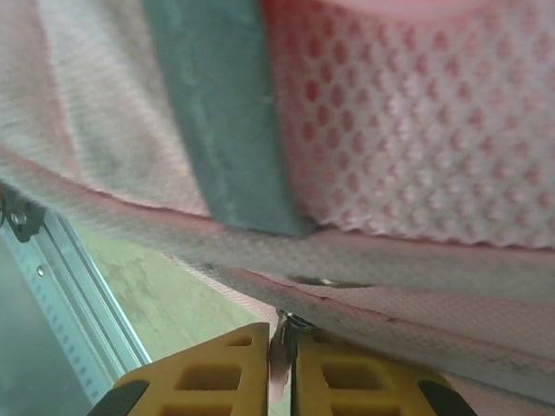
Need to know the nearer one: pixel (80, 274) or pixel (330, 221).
Pixel (330, 221)
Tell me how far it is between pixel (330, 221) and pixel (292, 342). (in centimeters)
4.2 cm
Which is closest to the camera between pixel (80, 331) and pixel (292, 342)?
Pixel (292, 342)
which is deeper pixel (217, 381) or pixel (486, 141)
Pixel (217, 381)
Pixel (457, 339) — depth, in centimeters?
6.1 cm
